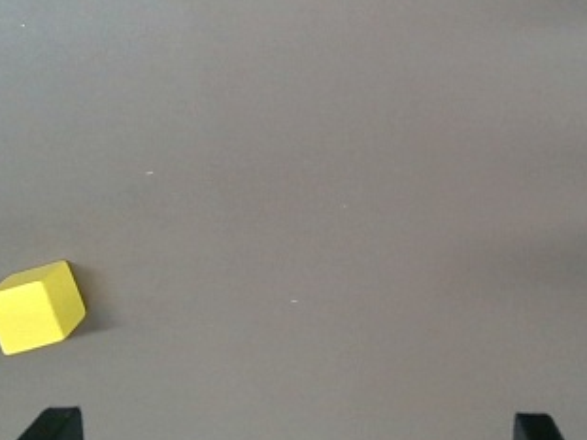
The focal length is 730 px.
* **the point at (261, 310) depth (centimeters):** 59.7
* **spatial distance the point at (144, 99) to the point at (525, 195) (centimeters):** 30.1
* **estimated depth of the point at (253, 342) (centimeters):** 60.5
